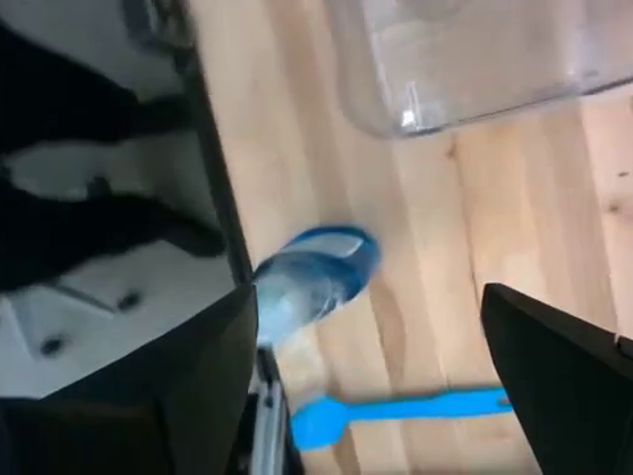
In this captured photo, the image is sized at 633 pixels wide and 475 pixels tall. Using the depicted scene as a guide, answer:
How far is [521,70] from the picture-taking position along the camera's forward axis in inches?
11.58

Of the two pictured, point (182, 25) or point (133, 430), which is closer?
point (133, 430)

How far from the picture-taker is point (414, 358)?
350mm

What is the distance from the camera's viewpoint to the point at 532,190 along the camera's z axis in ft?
1.00

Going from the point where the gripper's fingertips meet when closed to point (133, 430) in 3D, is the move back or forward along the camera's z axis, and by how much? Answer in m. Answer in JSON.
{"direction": "back", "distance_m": 0.056}

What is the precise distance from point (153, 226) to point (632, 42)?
397mm

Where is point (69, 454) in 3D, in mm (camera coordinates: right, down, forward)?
(-23, 20, 41)

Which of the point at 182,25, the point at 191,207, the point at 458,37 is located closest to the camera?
the point at 458,37

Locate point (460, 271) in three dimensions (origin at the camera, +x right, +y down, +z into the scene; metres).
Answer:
(0.113, 0.026, 0.328)

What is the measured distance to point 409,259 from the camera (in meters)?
0.34

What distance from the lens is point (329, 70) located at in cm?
33.3

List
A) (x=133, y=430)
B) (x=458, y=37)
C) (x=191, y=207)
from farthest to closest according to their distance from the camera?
1. (x=191, y=207)
2. (x=458, y=37)
3. (x=133, y=430)

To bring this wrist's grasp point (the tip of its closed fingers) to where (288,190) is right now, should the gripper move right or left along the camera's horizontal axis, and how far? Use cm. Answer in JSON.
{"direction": "left", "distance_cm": 3.9}

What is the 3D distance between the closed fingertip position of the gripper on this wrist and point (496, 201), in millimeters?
240

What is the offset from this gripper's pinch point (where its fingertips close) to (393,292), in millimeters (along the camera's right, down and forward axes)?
(47, 27, 238)

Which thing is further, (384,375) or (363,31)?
(384,375)

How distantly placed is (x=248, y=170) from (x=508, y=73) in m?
0.21

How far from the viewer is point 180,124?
374mm

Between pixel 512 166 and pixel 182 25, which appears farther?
pixel 182 25

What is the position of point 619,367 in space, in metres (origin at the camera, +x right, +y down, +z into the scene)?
(0.047, 0.020, 0.063)

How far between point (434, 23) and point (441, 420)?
31.2cm

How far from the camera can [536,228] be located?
0.31 metres

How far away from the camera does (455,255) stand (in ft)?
1.07

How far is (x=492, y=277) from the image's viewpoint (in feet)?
1.06

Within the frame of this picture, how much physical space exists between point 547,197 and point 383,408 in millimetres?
214

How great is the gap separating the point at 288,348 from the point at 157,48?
0.26 m
